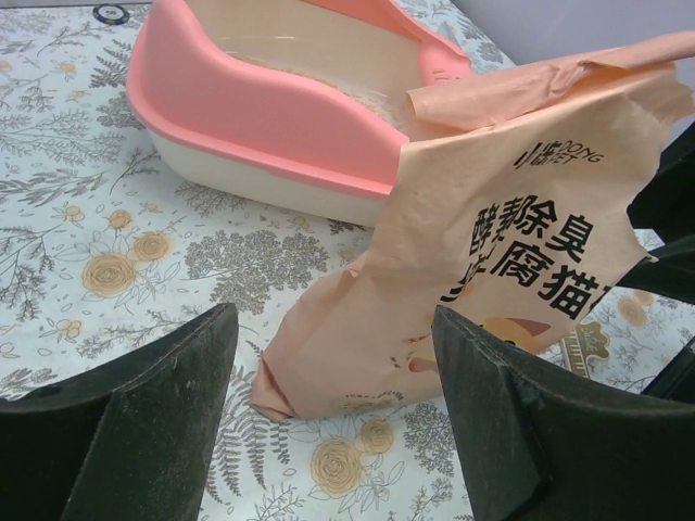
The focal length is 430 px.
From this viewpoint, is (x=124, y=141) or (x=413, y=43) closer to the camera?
(x=124, y=141)

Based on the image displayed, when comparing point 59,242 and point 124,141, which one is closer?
point 59,242

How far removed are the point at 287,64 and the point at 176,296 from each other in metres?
0.357

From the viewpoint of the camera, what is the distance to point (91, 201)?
377 mm

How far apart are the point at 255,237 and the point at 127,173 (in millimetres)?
136

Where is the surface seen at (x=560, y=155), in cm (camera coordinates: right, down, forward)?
(10.1, -5.0, 19.3)

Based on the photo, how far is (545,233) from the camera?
0.755 feet

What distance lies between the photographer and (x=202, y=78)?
309 mm

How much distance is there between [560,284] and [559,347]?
0.782 ft

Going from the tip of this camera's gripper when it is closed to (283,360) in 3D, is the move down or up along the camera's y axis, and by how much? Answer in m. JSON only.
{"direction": "down", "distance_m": 0.048}

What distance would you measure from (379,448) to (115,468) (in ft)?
0.972

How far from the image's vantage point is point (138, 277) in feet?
1.160

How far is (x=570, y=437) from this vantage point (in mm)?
62

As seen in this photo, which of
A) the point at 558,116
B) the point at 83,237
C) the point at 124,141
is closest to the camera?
the point at 558,116

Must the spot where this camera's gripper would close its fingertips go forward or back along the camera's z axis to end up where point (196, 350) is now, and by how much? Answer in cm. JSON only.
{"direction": "back", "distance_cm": 4.0}

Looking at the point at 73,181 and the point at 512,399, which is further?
the point at 73,181

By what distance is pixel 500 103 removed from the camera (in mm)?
167

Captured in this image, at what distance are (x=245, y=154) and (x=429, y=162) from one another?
22.1 cm

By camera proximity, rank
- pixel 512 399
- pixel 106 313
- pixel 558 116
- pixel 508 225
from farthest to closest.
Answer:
pixel 106 313 > pixel 508 225 > pixel 558 116 > pixel 512 399

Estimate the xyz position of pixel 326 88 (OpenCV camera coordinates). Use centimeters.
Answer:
(-0.9, -13.2, 31.7)

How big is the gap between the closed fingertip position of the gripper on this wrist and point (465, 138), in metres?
0.081

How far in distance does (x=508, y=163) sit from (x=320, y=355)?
15.8cm

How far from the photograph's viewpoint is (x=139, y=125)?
0.437m

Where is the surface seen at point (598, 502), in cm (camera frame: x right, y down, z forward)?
(3.7, 3.4, 6.0)

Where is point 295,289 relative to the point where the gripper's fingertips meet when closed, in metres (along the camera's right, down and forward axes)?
(-0.038, 0.005, 0.240)

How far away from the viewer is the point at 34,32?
46.4 centimetres

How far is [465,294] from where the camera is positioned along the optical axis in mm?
247
